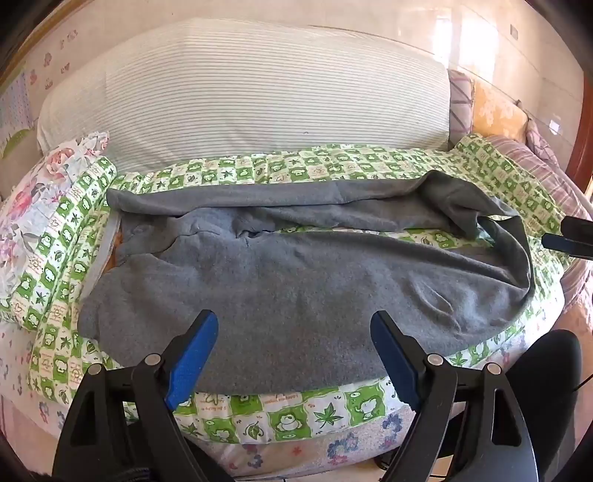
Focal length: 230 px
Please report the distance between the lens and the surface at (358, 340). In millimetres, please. 206 millimetres.
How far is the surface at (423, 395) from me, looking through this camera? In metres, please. 0.056 metres.
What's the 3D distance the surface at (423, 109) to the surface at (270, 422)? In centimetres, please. 82.3 centimetres.
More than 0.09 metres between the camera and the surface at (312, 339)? Yep.
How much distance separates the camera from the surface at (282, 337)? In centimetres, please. 21.5 centimetres.
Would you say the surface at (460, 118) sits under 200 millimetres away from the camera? Nope.
